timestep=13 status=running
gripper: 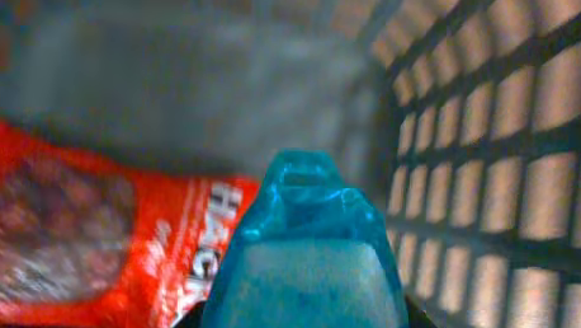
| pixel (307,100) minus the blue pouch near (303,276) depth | 0.191 metres |
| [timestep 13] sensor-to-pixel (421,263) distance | 0.198 metres |
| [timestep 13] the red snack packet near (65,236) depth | 0.220 metres |
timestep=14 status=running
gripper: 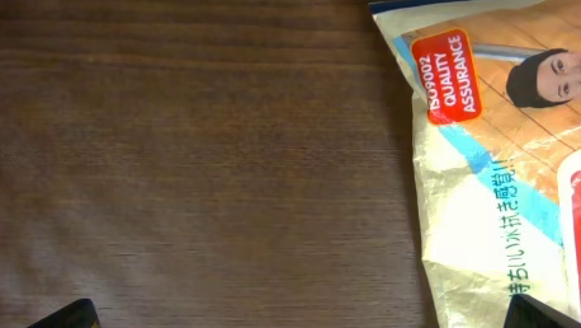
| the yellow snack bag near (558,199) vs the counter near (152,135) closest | the yellow snack bag |
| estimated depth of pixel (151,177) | 0.175 metres |
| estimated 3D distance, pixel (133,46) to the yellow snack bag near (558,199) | 0.163 metres |
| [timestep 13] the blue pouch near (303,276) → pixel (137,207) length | 0.176 metres |
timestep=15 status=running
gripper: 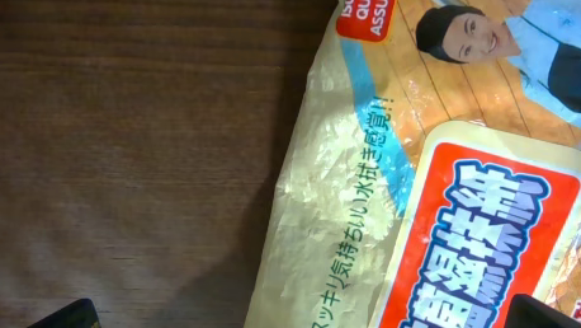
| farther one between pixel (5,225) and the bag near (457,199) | pixel (5,225) |
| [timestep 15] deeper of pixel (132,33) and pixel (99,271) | pixel (99,271) |
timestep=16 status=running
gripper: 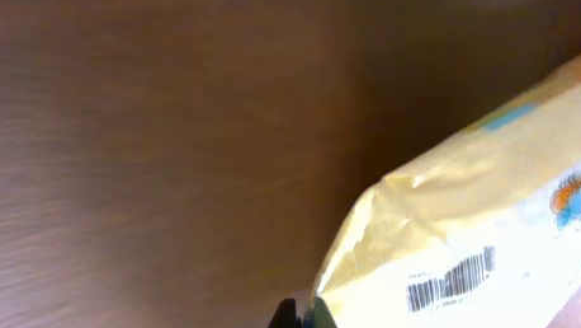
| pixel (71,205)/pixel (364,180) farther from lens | pixel (364,180) |
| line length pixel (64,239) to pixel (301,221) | 0.074 metres |
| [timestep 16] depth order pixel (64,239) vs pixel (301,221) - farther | pixel (301,221) |
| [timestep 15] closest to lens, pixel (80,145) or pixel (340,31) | pixel (340,31) |
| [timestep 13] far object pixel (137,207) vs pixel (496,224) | pixel (137,207) |
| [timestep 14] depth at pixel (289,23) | 0.155 metres |
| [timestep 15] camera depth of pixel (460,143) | 0.128 metres |
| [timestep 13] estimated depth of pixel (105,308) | 0.227 metres |
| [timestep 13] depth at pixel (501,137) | 0.156 metres |
